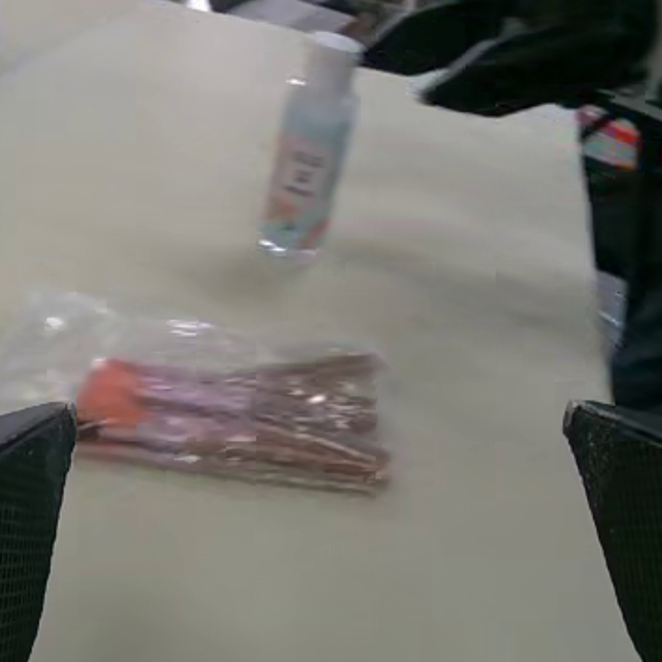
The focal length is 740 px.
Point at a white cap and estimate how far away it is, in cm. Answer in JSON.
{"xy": [333, 60], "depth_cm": 30.9}
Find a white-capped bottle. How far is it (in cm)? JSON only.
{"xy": [320, 107], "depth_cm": 32.1}
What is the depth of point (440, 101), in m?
0.29
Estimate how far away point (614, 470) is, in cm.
8.8
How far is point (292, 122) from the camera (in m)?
0.33
